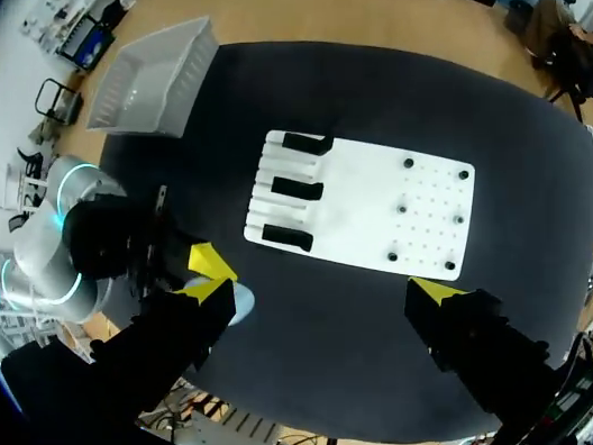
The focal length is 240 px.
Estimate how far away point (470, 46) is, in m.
1.07
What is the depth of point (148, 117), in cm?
37.7
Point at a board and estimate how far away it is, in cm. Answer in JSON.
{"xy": [367, 199], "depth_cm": 29.8}
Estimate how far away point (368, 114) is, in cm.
31.7
